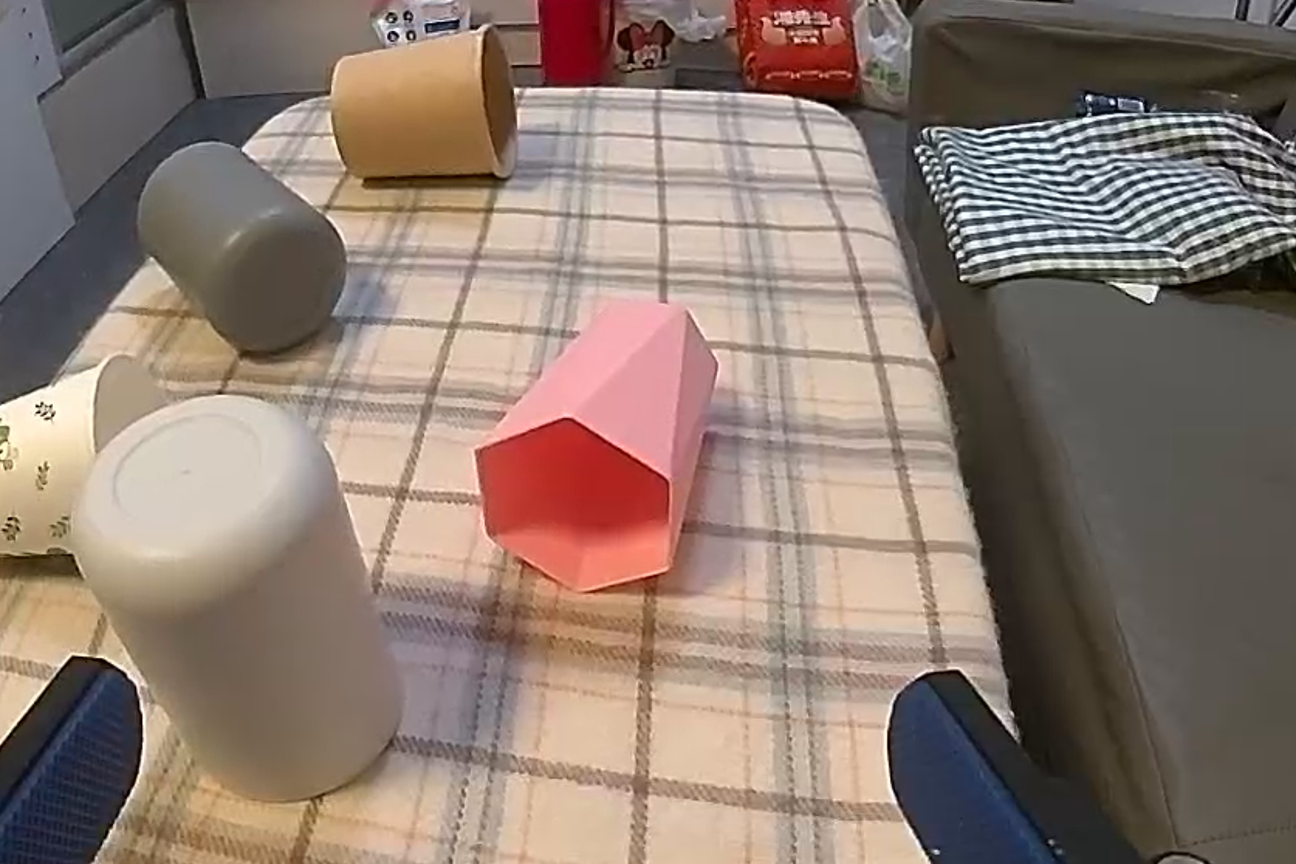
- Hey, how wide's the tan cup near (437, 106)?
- Best guess: 75 mm.
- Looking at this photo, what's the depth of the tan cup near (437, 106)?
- Approximately 487 mm.
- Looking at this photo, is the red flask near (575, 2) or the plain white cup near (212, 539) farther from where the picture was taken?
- The red flask is further away.
